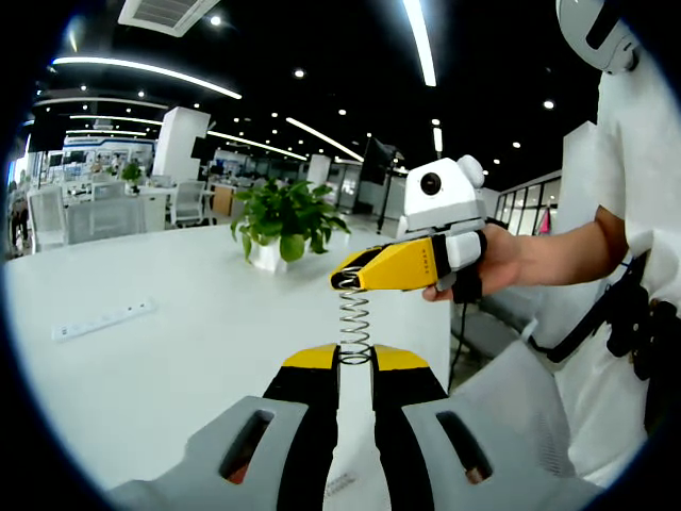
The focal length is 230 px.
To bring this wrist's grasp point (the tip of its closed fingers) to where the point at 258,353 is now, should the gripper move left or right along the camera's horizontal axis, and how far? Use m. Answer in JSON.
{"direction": "left", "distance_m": 0.163}

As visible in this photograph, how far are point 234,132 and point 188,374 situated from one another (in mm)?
7050

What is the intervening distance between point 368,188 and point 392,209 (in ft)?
3.833

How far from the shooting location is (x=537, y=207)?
11.034 feet

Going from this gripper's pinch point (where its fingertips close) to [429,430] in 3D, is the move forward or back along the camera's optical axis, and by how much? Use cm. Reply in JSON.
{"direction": "back", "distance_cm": 7.0}

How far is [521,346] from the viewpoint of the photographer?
9.48 inches

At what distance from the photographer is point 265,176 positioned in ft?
18.720

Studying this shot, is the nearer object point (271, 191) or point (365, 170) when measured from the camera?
point (271, 191)

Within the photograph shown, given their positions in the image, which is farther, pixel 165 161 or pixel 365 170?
pixel 165 161

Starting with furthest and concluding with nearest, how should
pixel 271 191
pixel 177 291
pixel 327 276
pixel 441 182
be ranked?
pixel 327 276, pixel 271 191, pixel 177 291, pixel 441 182

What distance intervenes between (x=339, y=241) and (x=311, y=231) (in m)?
0.623

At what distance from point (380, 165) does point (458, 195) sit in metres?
1.864

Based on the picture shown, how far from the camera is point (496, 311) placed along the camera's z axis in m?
1.357

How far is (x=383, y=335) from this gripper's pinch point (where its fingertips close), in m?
0.397

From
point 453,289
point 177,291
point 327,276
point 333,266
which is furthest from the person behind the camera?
point 333,266

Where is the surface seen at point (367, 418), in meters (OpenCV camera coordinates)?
(0.025, 0.244, 0.255)

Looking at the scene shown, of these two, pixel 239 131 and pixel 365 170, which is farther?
pixel 239 131

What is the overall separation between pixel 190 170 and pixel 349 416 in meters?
6.079

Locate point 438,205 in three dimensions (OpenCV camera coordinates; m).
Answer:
(0.083, -0.040, 0.196)

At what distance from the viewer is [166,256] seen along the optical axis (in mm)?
567

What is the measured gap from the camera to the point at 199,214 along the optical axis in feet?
8.351

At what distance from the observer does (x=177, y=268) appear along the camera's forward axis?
52.1 cm

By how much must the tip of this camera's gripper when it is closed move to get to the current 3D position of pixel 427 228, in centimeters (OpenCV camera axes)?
(7.2, -7.8, 9.5)

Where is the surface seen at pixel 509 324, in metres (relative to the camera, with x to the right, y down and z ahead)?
(1.162, 0.550, 1.277)

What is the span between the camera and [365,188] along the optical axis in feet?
17.228

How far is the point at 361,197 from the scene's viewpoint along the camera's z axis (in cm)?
535.1

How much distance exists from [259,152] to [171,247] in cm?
611.3
